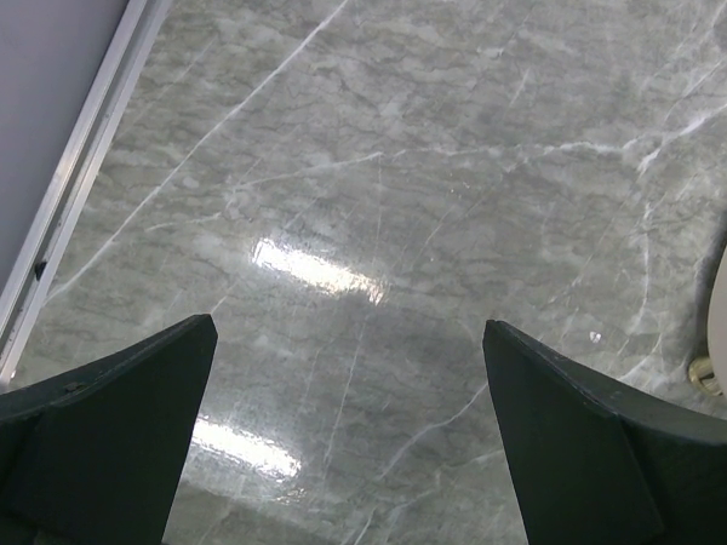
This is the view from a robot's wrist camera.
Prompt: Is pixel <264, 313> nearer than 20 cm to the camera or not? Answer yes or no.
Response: no

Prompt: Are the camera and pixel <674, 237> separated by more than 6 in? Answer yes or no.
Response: yes

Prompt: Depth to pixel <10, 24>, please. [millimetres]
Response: 256 mm

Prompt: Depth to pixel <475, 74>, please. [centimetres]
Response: 30 cm

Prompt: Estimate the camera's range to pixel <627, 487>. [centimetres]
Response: 7 cm

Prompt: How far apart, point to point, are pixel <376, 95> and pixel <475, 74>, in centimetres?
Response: 7 cm

